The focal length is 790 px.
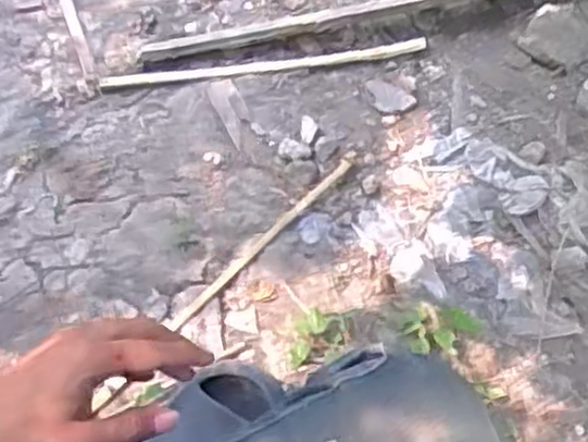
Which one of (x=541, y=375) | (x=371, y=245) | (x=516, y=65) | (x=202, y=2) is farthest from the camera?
(x=202, y=2)

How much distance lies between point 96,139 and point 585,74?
722 millimetres

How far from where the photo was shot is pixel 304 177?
1.11 meters

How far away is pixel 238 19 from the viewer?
4.177 ft

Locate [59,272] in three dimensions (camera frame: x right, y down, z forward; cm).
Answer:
(-30.1, 6.6, 102.9)

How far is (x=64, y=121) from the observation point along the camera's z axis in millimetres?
1186

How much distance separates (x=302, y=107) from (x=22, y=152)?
0.41 meters

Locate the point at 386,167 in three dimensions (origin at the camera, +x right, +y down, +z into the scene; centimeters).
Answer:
(13.2, -7.7, 112.4)

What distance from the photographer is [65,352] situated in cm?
49.6

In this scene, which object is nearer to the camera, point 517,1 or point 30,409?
point 30,409

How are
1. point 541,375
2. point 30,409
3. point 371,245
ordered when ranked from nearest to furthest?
1. point 30,409
2. point 541,375
3. point 371,245

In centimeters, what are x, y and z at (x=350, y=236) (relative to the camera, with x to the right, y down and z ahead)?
(7.6, 2.1, 105.5)

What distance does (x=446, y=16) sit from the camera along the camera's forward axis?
1.21 meters

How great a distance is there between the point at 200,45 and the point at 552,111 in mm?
546

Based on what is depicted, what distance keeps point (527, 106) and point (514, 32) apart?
0.12m

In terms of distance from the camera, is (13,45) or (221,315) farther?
(13,45)

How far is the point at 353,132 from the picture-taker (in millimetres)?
1151

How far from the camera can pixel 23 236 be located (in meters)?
1.07

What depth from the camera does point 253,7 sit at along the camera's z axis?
1302 millimetres

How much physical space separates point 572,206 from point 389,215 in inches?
9.48

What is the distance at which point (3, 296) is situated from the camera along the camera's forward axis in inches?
39.87

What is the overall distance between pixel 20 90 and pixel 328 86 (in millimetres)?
470
